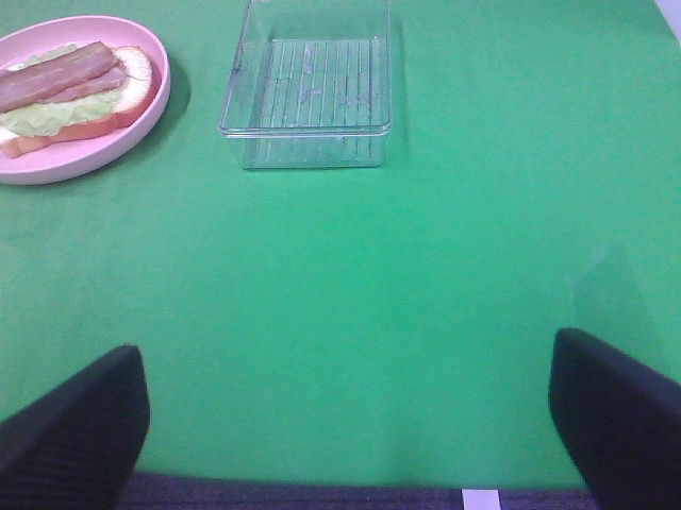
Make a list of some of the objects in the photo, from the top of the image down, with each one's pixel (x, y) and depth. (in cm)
sandwich: [95, 89]; 46.9 cm
pink plate: [63, 160]; 45.3 cm

